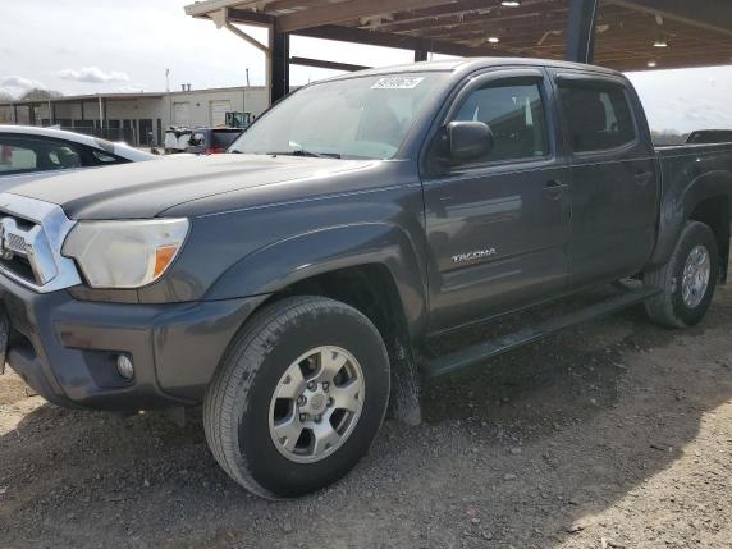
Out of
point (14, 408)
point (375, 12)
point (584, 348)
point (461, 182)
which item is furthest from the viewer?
point (375, 12)

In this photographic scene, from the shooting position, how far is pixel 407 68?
3769 mm

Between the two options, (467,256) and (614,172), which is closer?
(467,256)

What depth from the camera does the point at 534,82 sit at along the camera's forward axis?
3907mm

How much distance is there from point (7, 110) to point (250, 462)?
212 feet

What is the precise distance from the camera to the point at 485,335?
15.8 ft

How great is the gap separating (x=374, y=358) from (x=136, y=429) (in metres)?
1.48

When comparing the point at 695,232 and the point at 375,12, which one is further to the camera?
the point at 375,12

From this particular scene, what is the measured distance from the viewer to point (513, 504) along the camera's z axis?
2919mm

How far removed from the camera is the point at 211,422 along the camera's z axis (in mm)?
2698

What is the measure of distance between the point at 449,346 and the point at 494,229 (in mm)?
1222

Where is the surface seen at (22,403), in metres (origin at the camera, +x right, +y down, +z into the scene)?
(-2.02, 0.76, 3.99)

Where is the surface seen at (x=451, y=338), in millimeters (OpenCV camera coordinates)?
(586, 440, 4619)

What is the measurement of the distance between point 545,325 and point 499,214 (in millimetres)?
886

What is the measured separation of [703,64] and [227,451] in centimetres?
2050

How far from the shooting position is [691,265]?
17.2 ft

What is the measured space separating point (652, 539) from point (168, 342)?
2045 mm

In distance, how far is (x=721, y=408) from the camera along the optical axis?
12.9 ft

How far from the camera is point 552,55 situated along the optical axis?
1790 cm

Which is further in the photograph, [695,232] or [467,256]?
[695,232]

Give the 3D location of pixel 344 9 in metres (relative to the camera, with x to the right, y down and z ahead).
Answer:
(-0.36, -4.59, 11.67)

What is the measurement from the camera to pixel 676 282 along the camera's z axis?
5077 millimetres

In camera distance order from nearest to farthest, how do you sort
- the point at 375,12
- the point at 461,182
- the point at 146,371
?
the point at 146,371, the point at 461,182, the point at 375,12
